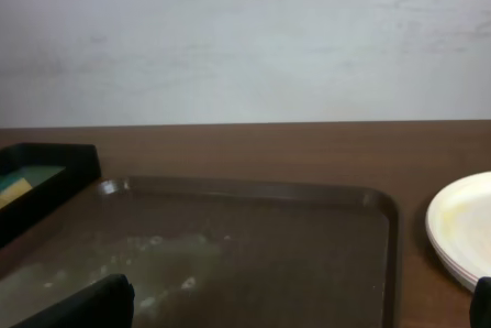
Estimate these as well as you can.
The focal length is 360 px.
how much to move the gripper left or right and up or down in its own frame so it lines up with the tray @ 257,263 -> 0.042 m to the left, 0.160 m down
